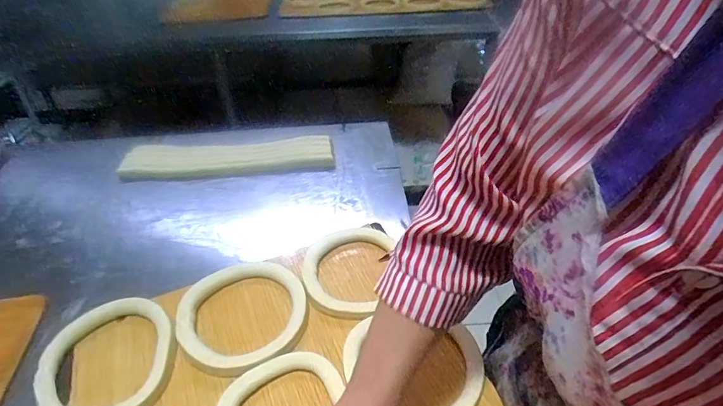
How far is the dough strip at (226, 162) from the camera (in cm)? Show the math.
Edge pixels: (119, 164), (334, 153)
Real size ~ 41.2 cm
Size in pixels = sqrt((334 - 119)**2 + (164 - 153)**2) = 215 px
Focal length ~ 420 px
Distance from the camera = focal length * real size / size in pixels = 420 * 41.2 / 215 = 80.5 cm
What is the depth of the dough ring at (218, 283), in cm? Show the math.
Edge pixels: (175, 319), (306, 319)
Real size ~ 16.4 cm
Size in pixels = 306 - 175 = 131 px
Distance from the camera = focal length * real size / size in pixels = 420 * 16.4 / 131 = 52.6 cm
